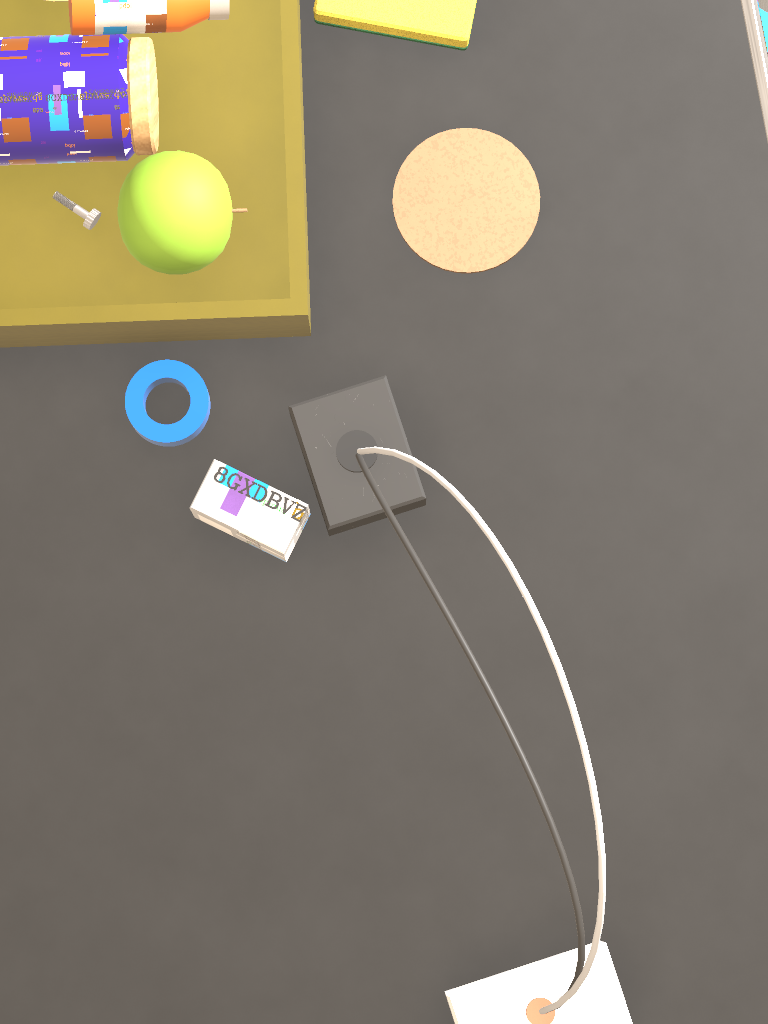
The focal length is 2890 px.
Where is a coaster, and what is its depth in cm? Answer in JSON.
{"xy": [466, 200], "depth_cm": 197.8}
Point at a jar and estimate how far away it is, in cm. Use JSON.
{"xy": [77, 99], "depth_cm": 190.3}
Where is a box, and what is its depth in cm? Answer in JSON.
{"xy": [250, 510], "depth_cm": 190.2}
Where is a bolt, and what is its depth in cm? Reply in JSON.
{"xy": [80, 211], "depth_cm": 196.8}
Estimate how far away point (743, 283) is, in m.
1.974
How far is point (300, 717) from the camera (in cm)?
193.8
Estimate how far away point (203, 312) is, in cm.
189.6
